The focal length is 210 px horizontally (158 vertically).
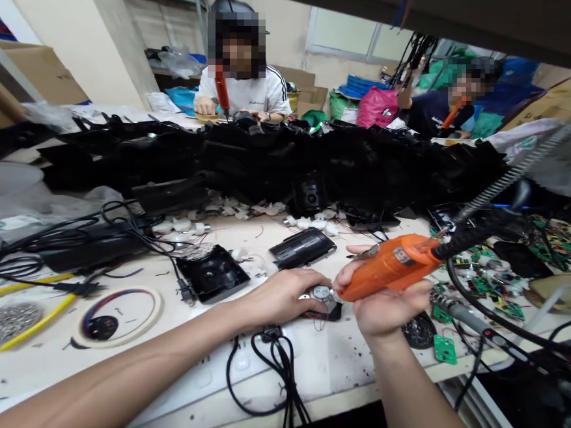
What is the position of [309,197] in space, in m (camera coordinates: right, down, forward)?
(0.066, -0.056, 0.518)

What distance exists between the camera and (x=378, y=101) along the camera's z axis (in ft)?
6.053

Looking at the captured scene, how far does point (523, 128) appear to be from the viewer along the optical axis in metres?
0.767

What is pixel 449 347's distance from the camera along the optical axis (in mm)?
289

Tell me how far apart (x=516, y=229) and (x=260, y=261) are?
69.2 cm

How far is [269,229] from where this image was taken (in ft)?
1.580

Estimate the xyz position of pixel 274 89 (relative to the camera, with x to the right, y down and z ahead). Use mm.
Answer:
(-48, -839, 1041)

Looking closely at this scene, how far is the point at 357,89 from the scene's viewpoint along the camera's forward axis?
2.134 m

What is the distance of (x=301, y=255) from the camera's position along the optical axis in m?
0.397

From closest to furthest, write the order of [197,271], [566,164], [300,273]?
[300,273] < [197,271] < [566,164]

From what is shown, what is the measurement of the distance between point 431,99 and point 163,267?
1.672 meters

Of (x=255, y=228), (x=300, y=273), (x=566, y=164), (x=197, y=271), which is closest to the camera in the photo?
(x=300, y=273)

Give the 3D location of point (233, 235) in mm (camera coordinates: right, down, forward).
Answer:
(-103, 60, 457)

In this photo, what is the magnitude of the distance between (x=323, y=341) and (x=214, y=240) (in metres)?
0.299

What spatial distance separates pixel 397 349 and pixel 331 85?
3.177 meters

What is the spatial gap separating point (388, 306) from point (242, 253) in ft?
0.974

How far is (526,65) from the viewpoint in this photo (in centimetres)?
156.6

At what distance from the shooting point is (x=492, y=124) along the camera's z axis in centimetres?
216.6

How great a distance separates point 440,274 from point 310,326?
0.279 m

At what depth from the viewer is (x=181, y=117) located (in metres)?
0.964

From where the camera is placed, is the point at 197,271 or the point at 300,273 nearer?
the point at 300,273

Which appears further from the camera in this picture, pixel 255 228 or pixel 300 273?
pixel 255 228
